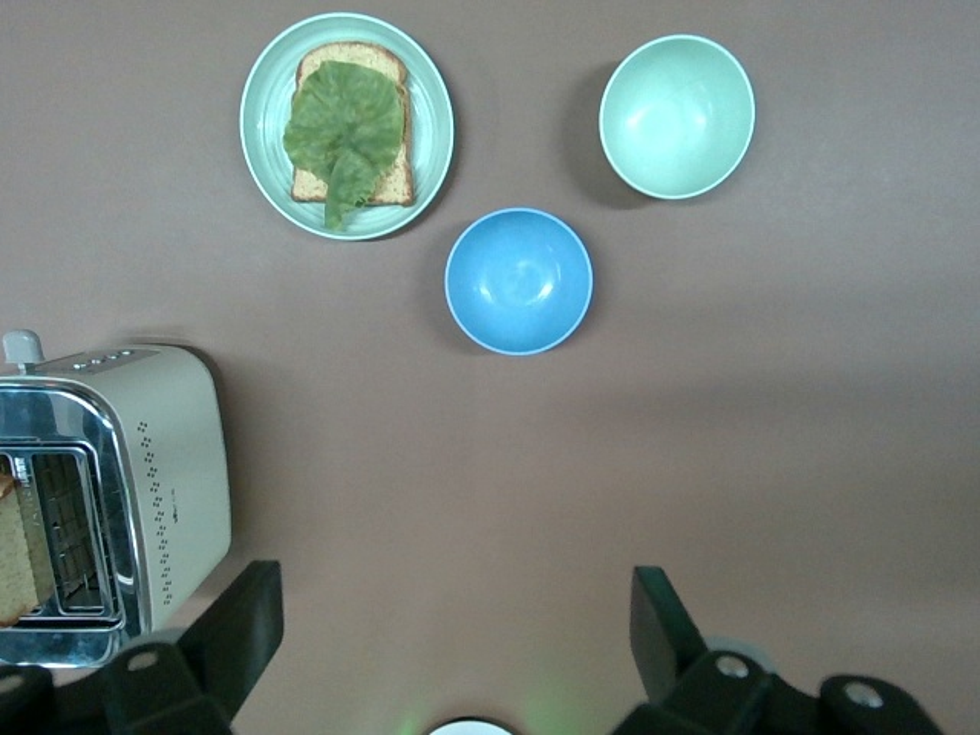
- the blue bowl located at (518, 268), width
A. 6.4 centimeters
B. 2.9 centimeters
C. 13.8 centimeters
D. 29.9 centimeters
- C.
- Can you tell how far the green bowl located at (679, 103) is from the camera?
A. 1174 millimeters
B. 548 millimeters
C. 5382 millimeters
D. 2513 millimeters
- B.
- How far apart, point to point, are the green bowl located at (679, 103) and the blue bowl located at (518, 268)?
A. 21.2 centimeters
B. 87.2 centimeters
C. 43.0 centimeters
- A.
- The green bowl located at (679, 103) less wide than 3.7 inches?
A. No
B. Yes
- A.
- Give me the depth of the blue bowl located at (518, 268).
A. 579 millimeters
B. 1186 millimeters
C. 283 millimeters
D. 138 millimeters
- A.
